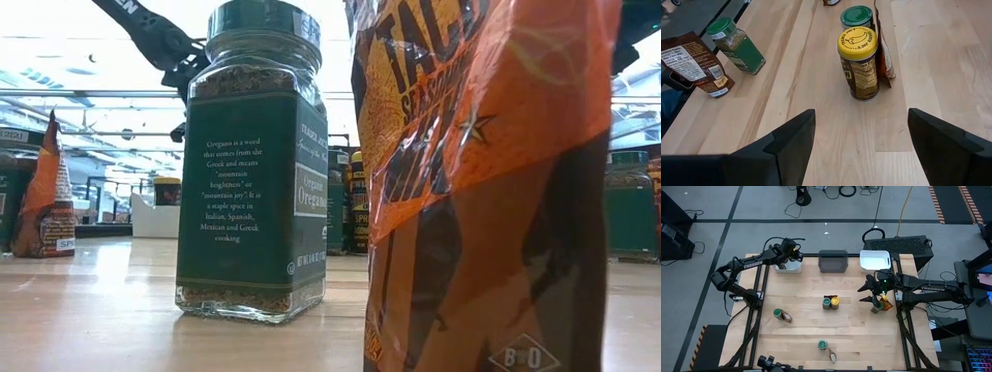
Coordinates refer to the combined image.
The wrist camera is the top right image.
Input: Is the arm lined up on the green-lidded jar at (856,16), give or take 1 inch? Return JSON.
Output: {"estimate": false}
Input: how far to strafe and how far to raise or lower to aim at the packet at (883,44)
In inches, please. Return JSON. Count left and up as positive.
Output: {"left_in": -1.5, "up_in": 0.9}
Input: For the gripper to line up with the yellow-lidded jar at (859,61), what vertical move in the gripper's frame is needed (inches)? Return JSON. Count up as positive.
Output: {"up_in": 0.2}
